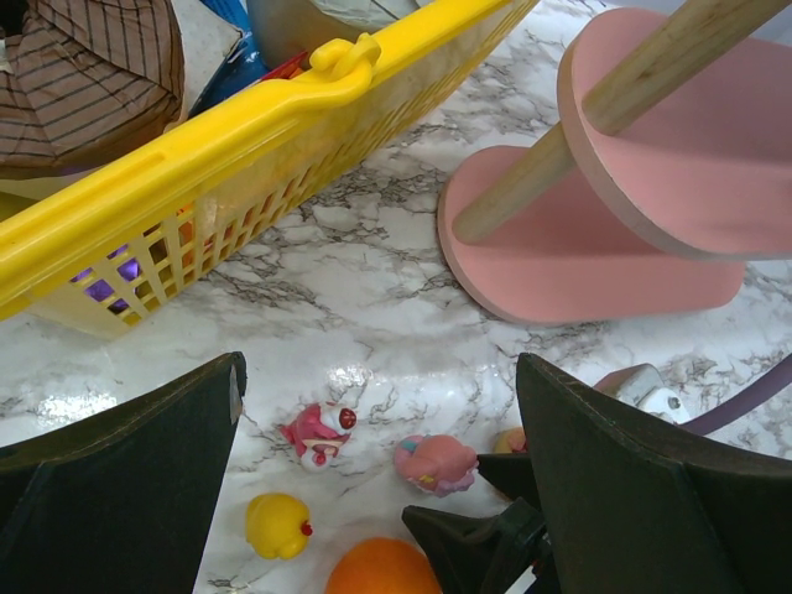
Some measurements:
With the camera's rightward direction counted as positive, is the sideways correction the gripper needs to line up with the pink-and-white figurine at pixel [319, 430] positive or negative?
Negative
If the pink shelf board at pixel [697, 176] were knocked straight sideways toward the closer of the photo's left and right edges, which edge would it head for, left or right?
Right
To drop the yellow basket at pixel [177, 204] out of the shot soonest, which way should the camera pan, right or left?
Right
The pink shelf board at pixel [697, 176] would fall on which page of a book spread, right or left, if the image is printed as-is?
Right
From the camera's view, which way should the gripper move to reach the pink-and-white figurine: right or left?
Left
